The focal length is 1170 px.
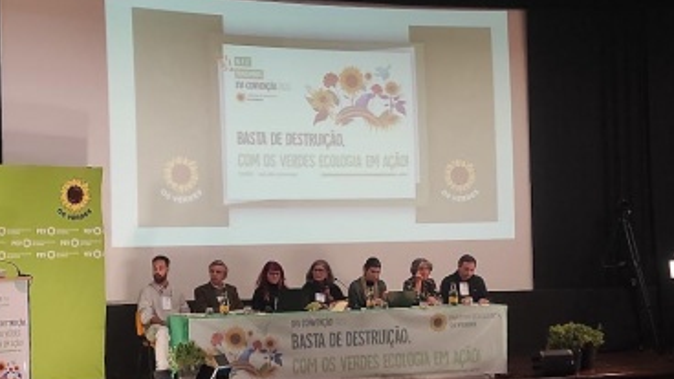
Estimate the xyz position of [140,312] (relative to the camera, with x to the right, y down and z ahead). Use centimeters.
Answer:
(-159, 99, 935)

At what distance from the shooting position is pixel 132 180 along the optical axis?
33.3ft

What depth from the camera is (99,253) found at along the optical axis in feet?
31.4

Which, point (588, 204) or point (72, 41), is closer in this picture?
point (72, 41)

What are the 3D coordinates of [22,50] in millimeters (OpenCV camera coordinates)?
(-2669, -1186, 9818)

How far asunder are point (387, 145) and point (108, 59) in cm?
276

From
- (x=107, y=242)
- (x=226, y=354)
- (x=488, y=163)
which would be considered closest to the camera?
(x=226, y=354)

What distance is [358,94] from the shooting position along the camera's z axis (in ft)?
36.3

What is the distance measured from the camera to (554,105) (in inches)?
489

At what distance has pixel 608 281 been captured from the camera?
1257cm

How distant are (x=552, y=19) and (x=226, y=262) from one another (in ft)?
14.8

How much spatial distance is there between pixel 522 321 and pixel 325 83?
3.27 meters

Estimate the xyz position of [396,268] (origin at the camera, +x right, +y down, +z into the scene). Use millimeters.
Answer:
(567, 755, 11209)

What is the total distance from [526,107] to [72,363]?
5.48 m

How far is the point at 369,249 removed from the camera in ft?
36.4

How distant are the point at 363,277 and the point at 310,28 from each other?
251cm

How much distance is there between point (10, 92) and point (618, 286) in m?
6.67

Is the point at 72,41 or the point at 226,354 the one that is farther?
the point at 72,41

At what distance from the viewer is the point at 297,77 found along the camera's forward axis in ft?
35.6

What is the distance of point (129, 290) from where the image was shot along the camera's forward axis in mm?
10098

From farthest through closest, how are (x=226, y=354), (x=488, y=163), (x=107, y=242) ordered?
(x=488, y=163) > (x=107, y=242) > (x=226, y=354)

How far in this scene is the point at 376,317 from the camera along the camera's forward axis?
870cm

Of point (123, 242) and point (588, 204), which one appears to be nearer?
point (123, 242)
